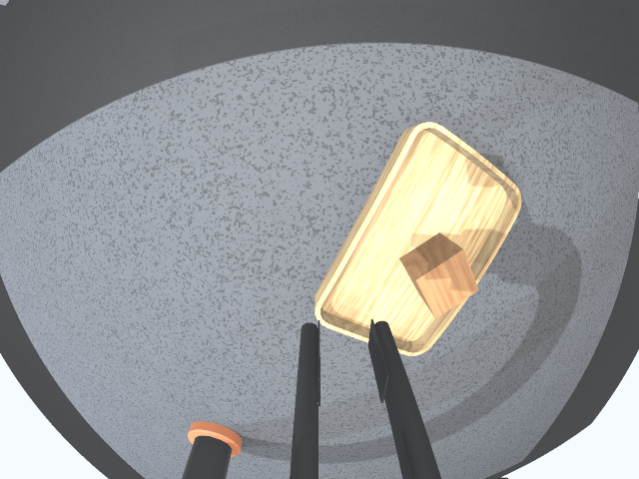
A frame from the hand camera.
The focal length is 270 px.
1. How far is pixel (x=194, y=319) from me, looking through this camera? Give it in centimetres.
Approximately 27.0 centimetres.
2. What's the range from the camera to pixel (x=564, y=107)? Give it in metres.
Approximately 0.199 metres.
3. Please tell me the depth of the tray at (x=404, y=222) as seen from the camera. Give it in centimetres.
Approximately 23.7 centimetres.
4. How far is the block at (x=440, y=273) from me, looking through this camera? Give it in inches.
Approximately 8.0 inches.
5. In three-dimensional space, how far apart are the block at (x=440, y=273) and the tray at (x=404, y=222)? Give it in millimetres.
Approximately 59 millimetres.
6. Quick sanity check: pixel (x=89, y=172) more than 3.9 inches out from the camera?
Yes.
